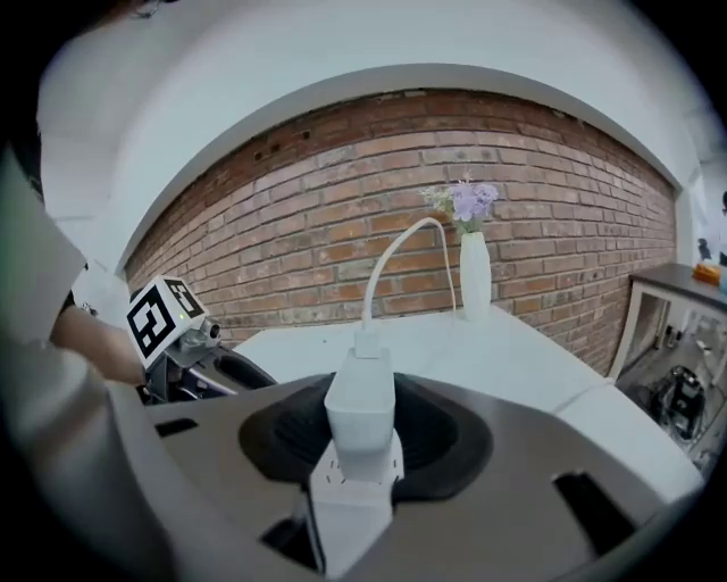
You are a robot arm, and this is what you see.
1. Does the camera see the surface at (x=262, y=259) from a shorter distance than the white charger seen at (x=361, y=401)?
no
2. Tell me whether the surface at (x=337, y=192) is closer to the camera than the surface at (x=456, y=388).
no
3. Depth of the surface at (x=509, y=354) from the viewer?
24.0cm
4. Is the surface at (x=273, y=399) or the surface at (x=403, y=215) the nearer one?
the surface at (x=273, y=399)
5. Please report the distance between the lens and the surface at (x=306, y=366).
33.7cm
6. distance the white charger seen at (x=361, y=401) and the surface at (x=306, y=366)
30.8cm
